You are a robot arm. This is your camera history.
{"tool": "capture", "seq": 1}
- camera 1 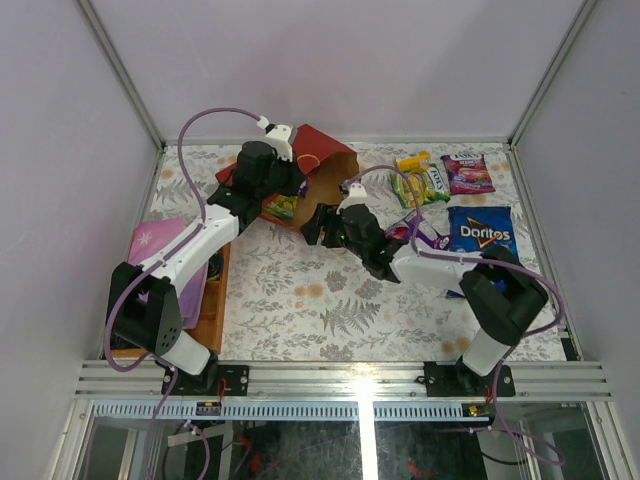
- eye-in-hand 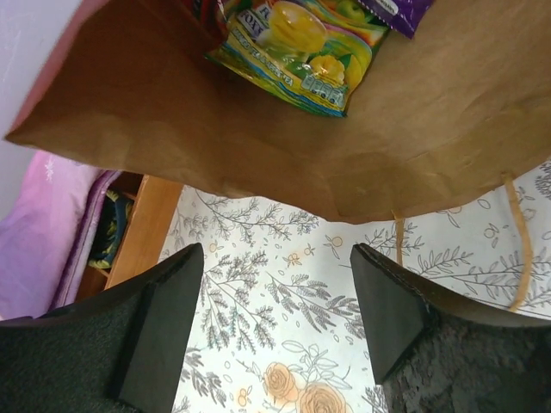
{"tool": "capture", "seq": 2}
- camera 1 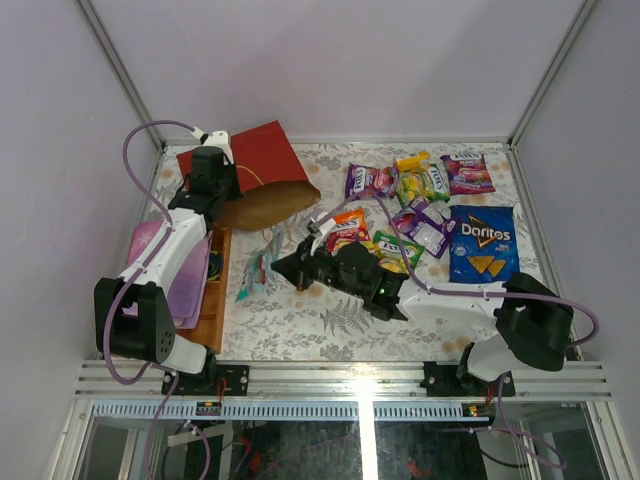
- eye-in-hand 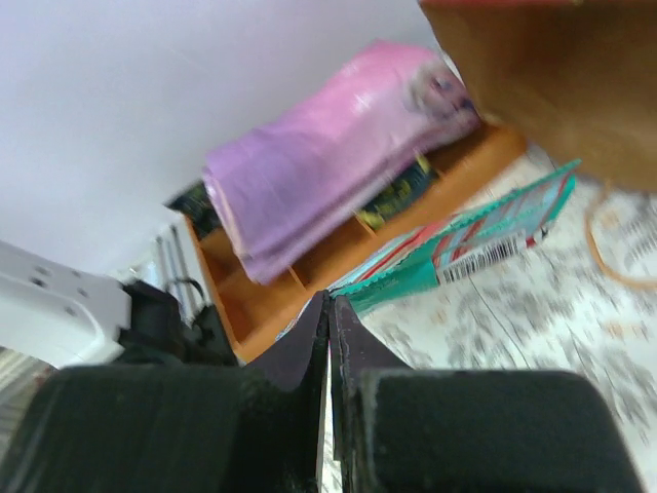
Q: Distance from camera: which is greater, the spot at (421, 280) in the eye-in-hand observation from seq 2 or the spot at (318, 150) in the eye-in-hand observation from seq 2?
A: The spot at (318, 150) in the eye-in-hand observation from seq 2 lies farther out.
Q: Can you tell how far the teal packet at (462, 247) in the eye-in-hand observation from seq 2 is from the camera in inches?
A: 6.1 inches from the camera.
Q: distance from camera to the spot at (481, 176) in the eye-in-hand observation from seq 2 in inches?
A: Estimated at 15.2 inches.
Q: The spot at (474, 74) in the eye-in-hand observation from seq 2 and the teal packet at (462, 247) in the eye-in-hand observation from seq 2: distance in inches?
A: ~9.7 inches
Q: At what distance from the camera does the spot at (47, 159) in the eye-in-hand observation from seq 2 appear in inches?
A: 19.8 inches, roughly.
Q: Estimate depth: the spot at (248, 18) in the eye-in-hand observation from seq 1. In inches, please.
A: It's about 10.3 inches away.
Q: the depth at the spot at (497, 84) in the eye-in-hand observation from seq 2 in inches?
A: The depth is 13.5 inches.
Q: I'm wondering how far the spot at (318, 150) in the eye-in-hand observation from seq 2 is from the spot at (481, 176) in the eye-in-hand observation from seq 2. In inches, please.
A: That's roughly 6.5 inches.
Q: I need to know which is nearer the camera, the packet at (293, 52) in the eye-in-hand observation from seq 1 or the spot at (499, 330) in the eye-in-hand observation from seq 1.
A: Should be the spot at (499, 330) in the eye-in-hand observation from seq 1.
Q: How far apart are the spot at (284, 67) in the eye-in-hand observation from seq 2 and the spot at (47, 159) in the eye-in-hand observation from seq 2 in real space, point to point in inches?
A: Roughly 13.0 inches in a straight line.
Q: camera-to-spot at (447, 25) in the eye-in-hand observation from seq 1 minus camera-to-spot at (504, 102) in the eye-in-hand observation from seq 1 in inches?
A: About 1.7 inches further away.
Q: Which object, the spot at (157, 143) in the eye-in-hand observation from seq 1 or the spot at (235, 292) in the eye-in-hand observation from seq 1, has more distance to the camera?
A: The spot at (235, 292) in the eye-in-hand observation from seq 1 is the farther one.
